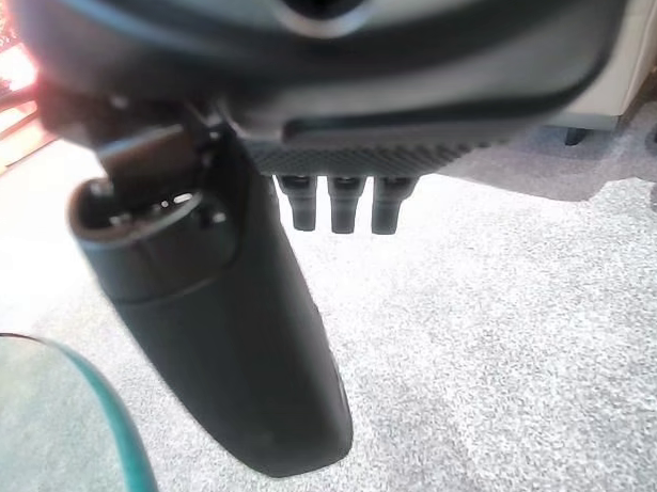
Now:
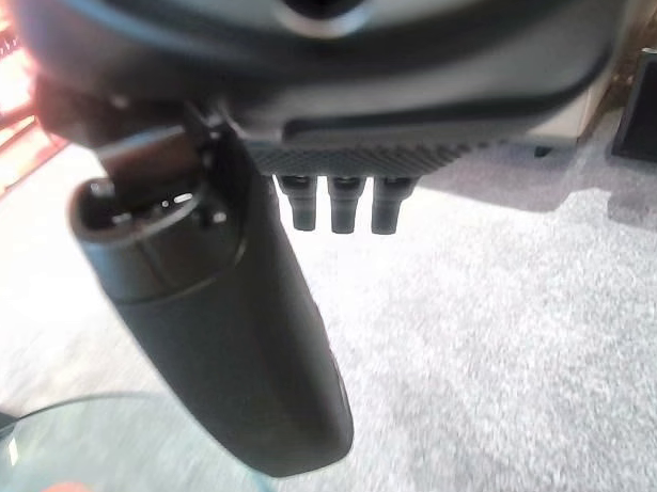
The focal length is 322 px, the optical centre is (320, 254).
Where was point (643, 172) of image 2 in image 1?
out of view
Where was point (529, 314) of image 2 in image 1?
[558, 312]
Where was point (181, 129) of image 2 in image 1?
on the gripper
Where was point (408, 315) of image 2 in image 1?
[413, 308]
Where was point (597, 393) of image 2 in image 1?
[645, 410]
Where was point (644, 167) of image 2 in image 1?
out of view
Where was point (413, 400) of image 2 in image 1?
[414, 406]
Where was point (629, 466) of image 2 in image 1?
out of view
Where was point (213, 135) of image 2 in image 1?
on the gripper
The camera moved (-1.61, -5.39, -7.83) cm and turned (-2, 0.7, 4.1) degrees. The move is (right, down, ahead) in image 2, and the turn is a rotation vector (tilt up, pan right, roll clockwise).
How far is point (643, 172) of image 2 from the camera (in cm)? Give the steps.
Same point in image 1: out of view, so can't triangulate
Depth by eye ≈ 57.2 cm
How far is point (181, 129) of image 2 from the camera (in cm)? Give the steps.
Same point in image 1: it moves with the camera, so can't triangulate
Depth by eye ≈ 5.6 cm
